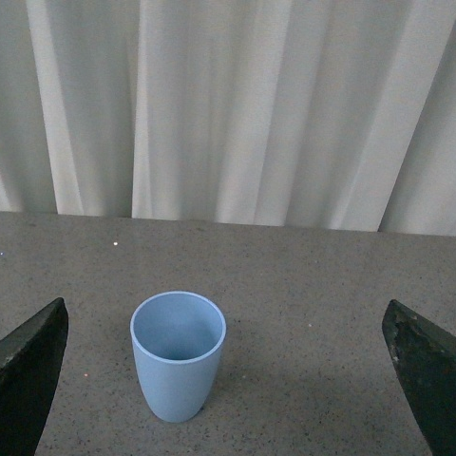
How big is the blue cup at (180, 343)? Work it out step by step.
Actual size ≈ 11.5 cm
Edges: (173, 292), (190, 417)
Size in pixels = sqrt((190 - 173)^2 + (417 - 292)^2) = 126 px
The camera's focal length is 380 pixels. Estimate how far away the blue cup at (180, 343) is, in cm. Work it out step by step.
Depth = focal length * actual size / size in pixels = 380 * 11.5 / 126 = 34.7 cm
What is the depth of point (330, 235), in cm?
64.5
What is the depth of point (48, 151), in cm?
59.9
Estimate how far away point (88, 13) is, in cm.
50.5
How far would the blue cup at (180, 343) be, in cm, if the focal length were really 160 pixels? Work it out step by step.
Depth = focal length * actual size / size in pixels = 160 * 11.5 / 126 = 14.6 cm
